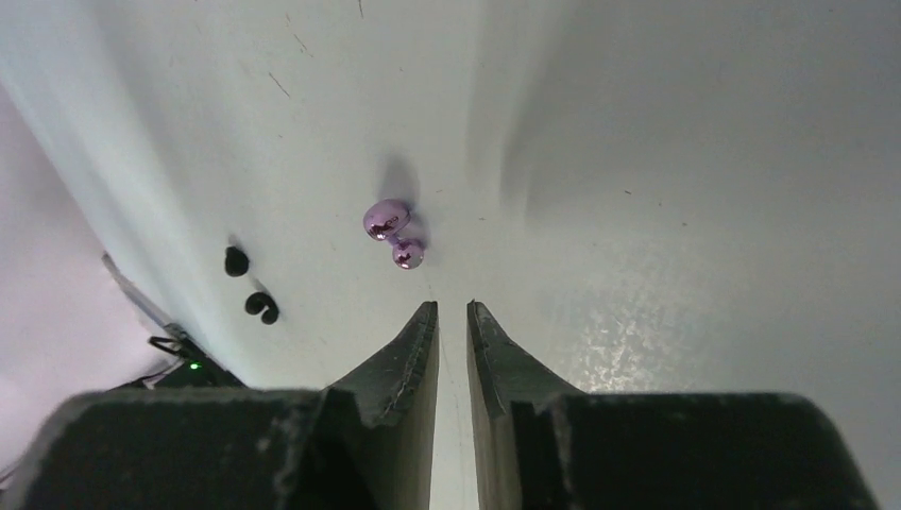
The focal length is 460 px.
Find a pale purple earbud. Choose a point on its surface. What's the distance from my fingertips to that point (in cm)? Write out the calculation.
Where the fingertips would meet: at (452, 309), depth ≈ 14.9 cm
Pale purple earbud: at (386, 218), depth ≈ 17.7 cm
Ahead = object depth - fingertip depth = 17.7 - 14.9 = 2.8 cm
Right of the fingertips ≈ -2.6 cm
Down from the fingertips ≈ -3.2 cm
Distance = √(ahead² + right² + down²) = √(2.8² + (-2.6)² + (-3.2)²) = 5.0 cm
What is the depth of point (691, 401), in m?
0.03
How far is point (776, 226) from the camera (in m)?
0.10
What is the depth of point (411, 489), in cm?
6.9
